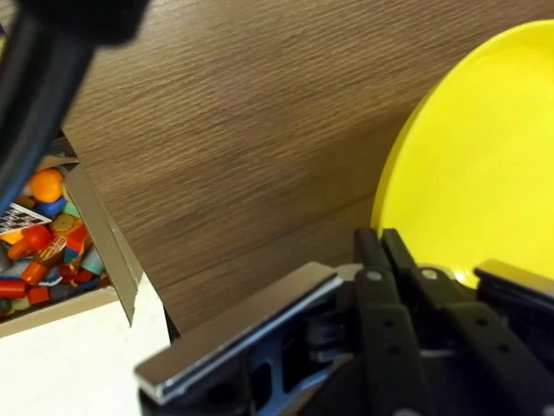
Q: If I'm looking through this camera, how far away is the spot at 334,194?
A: ~28.2 cm.
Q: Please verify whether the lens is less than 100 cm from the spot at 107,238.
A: Yes.
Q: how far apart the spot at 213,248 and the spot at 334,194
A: ~8.8 cm.
